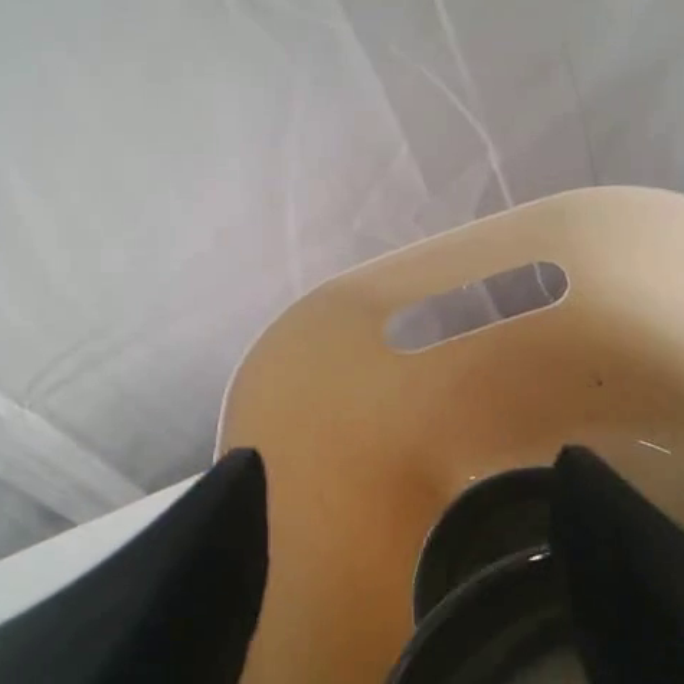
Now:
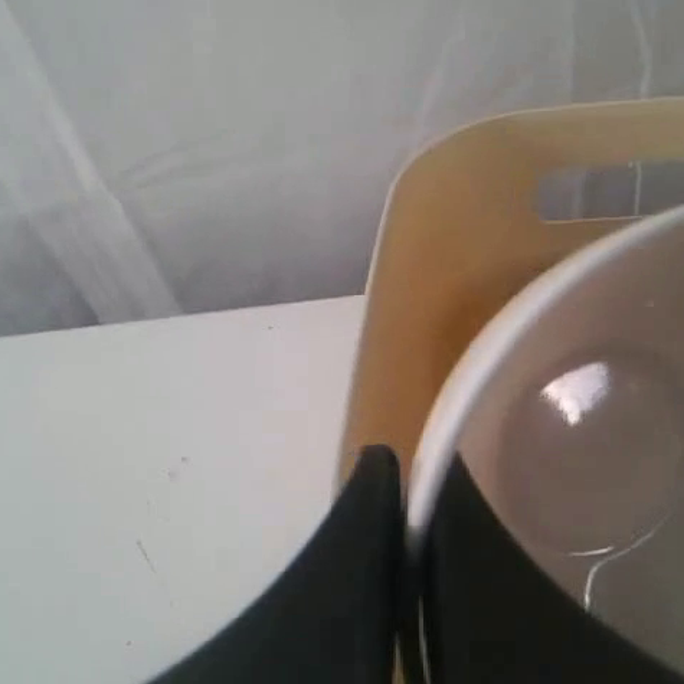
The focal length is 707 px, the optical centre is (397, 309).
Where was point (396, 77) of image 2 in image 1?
[255, 225]
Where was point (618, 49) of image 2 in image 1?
[454, 139]
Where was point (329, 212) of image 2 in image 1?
[242, 357]
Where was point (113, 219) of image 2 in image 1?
[36, 428]
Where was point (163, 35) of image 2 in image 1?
[16, 261]
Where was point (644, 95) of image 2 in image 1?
[497, 168]
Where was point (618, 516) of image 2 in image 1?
out of view
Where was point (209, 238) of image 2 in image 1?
[136, 415]
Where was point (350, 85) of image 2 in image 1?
[214, 246]
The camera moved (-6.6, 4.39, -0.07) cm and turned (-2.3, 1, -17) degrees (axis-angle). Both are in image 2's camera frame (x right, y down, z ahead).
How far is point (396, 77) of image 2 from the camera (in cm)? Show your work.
In image 1: (255, 225)
Lens distortion: small
Without the rotation = (255, 225) rotated by (2.3, -1, 17) degrees = (277, 156)
Parallax in x = 277 - 396 = -119 px
Pixels from centre = 277 - 397 = -120 px
Depth = (focal length · move right - pixels from centre · move ahead) / parallax = (707 · (-6.6) - (-120) · (-0.07)) / (-119) = (-4666.2 - 8.4) / (-119) = -4674.6 / (-119) = 39.3 cm
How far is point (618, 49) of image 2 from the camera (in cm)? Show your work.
In image 1: (454, 139)
Lens distortion: small
Without the rotation = (454, 139) rotated by (2.3, -1, 17) degrees = (494, 132)
Parallax in x = 494 - 618 = -124 px
Pixels from centre = 494 - 397 = 97 px
Depth = (focal length · move right - pixels from centre · move ahead) / parallax = (707 · (-6.6) - 97 · (-0.07)) / (-124) = (-4666.2 - (-6.79)) / (-124) = -4659.41 / (-124) = 37.6 cm
